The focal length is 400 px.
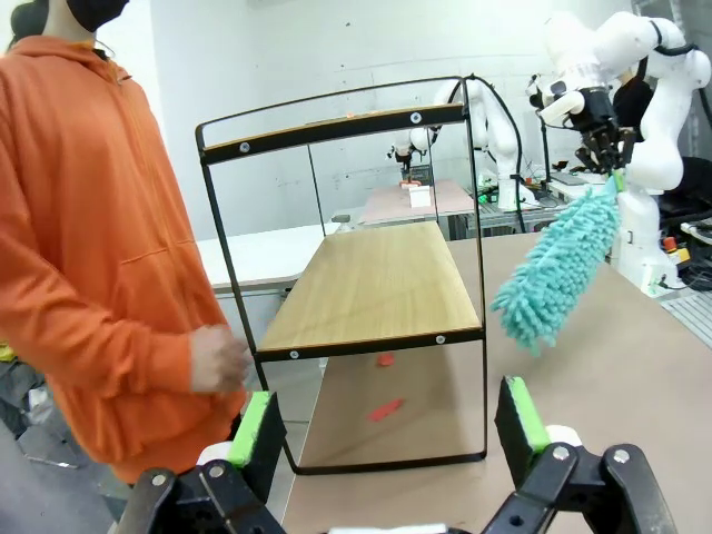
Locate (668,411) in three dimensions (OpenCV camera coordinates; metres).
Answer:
(0.372, 0.165, 0.358)

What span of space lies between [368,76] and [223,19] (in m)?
1.356

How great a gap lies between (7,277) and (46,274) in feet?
0.164

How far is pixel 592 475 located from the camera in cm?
7.9

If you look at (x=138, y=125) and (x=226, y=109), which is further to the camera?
(x=226, y=109)

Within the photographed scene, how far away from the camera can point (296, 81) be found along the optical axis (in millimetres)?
3281

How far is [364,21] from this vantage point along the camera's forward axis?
120.76 inches

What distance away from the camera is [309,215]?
366.4cm

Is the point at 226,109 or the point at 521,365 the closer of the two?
the point at 521,365

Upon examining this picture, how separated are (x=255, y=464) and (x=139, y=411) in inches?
18.32

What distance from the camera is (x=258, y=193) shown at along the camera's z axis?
118.97 inches

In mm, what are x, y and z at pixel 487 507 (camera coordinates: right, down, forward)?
(122, 218, 317)

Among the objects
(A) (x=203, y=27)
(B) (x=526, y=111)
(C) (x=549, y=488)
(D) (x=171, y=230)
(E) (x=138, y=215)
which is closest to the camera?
(C) (x=549, y=488)

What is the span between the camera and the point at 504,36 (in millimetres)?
2979

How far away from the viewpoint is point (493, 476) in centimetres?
35.2

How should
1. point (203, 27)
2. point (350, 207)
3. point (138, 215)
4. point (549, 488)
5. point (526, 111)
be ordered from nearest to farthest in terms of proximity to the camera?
point (549, 488) < point (138, 215) < point (203, 27) < point (526, 111) < point (350, 207)

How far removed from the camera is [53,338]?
1.138ft

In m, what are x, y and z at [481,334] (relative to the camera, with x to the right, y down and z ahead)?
(0.105, 0.051, 0.325)

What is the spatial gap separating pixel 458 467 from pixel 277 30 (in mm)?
3735

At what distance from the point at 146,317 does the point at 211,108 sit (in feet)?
7.053

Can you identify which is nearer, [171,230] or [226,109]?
[171,230]

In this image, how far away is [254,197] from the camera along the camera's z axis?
289.6 centimetres

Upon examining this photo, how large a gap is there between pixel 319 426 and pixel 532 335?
28.0cm
